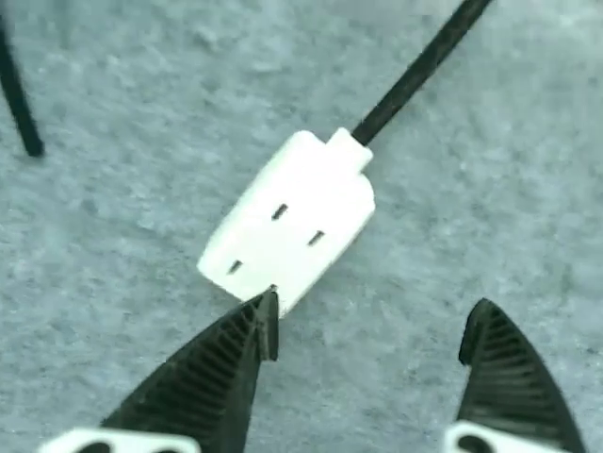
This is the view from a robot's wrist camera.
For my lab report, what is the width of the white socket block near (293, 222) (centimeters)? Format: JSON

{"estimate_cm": 3.2}

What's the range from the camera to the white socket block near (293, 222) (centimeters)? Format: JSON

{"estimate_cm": 11.4}

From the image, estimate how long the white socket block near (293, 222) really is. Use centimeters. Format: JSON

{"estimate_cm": 5.6}

